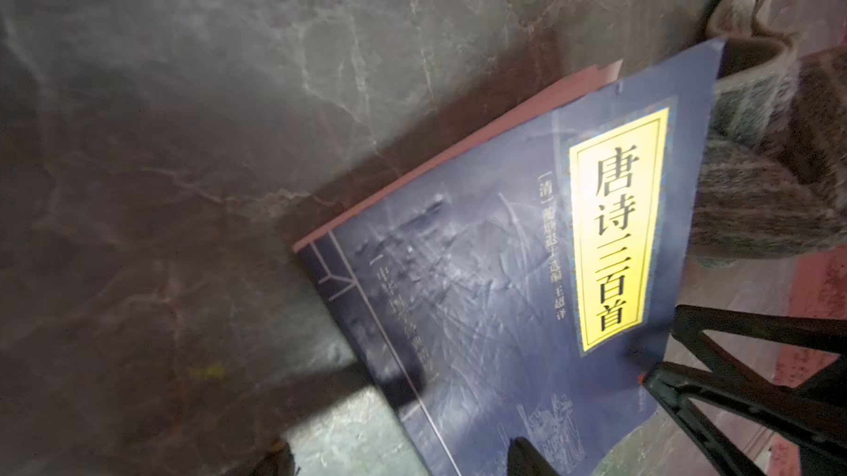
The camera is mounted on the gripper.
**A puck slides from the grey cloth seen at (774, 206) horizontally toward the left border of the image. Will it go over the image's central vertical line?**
yes

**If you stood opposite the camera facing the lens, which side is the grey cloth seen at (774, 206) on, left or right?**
left

